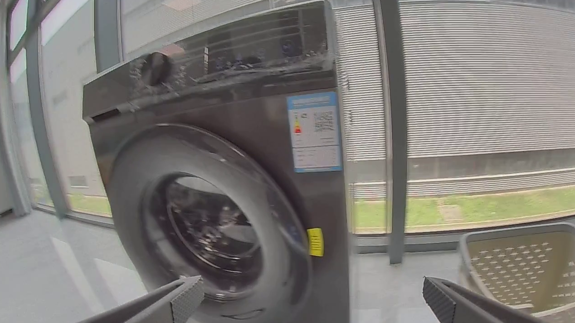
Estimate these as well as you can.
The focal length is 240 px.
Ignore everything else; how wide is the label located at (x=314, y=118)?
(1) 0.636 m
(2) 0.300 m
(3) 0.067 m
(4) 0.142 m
(3)
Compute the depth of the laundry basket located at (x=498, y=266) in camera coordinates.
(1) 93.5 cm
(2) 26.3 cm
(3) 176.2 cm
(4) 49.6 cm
(4)
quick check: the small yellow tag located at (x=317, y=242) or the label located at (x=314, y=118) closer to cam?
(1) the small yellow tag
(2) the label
(2)
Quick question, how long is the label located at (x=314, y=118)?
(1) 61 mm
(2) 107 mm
(2)
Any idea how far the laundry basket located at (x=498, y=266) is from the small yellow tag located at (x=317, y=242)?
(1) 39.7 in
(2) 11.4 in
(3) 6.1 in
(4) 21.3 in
(4)
